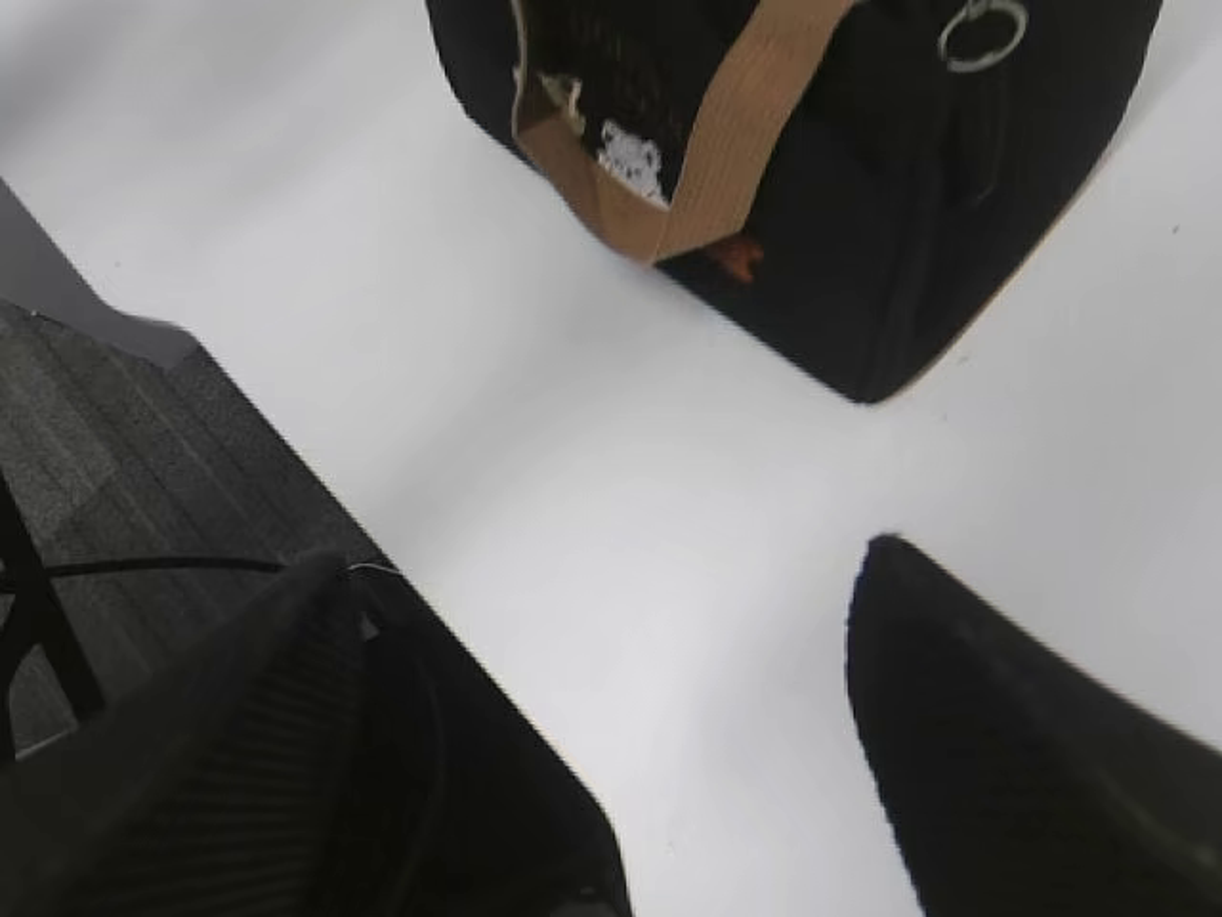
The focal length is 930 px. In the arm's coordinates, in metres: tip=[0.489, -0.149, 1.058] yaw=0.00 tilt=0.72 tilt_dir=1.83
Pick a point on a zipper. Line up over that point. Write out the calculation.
Zipper: pixel (978, 31)
Where the gripper would land: (742, 657)
Offset right in the picture ≈ 0.083 m
Offset up in the picture ≈ 0.166 m
Picture right, in the arm's axes = (cos(yaw), sin(yaw)) = (cos(0.00), sin(0.00)) = (1.000, 0.000)
Picture up, in the arm's axes = (-sin(yaw), cos(yaw)) = (0.000, 1.000)
Move = offset right · picture right + offset up · picture up = 0.083 · (1.000, 0.000) + 0.166 · (0.000, 1.000) = (0.083, 0.166) m
Goal = tip + move = (0.489, -0.149) + (0.083, 0.166) = (0.572, 0.017) m
Length of the move = √(0.083² + 0.166²) = 0.186 m
Lined up already (within 0.02 m)? 0.186 ≥ 0.02, so no
